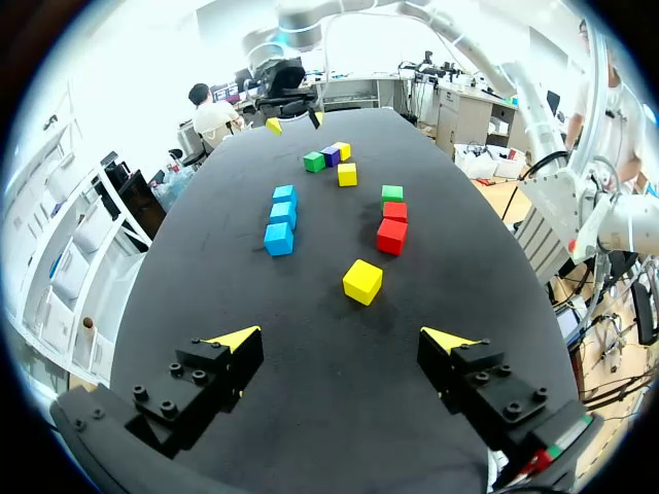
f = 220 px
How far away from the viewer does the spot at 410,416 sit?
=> In this image, the depth of the spot at 410,416 is roughly 15 centimeters.
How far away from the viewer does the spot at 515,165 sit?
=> In this image, the depth of the spot at 515,165 is roughly 153 centimeters.
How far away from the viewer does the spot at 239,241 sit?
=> In this image, the depth of the spot at 239,241 is roughly 31 centimeters.
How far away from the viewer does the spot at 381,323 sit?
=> In this image, the depth of the spot at 381,323 is roughly 21 centimeters.
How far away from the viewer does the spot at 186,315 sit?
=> In this image, the depth of the spot at 186,315 is roughly 23 centimeters.
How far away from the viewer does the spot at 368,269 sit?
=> In this image, the depth of the spot at 368,269 is roughly 22 centimeters.
